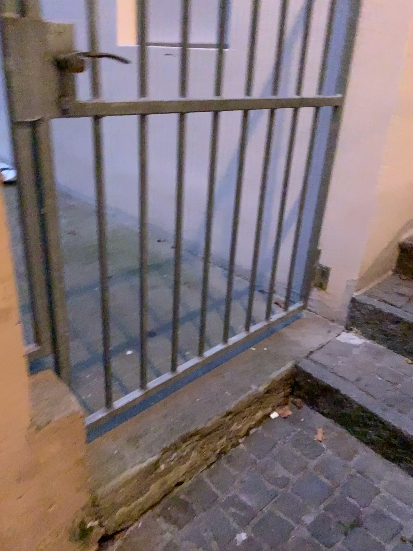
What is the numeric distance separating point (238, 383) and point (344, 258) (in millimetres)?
701

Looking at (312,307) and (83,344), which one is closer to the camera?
(83,344)

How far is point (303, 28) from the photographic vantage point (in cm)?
170

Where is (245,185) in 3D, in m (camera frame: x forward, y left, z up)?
(1.96, -0.17, 0.36)

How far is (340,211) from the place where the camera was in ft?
6.02

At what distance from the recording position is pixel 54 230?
978 millimetres

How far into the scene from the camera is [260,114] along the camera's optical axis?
2.00 meters

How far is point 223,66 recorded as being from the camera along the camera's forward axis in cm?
197

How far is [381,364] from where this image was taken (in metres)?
1.71

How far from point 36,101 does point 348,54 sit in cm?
121

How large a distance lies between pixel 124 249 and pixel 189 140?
2.24 ft

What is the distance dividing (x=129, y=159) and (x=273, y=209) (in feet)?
3.80

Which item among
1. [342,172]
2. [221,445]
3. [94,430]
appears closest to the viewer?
[94,430]

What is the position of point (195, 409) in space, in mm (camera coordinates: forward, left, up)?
(1453, 31, -442)

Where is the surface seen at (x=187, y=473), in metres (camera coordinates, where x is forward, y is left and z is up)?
(1.43, 0.06, -0.63)

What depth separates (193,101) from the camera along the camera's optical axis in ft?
3.95

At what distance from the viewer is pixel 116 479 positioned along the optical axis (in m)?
1.22

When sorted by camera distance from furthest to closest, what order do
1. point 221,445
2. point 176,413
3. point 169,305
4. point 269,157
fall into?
point 269,157
point 169,305
point 221,445
point 176,413

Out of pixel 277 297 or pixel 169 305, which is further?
pixel 277 297

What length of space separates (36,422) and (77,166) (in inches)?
87.9

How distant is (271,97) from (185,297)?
826 millimetres

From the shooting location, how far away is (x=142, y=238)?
1085 mm

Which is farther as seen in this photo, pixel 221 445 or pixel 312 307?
pixel 312 307
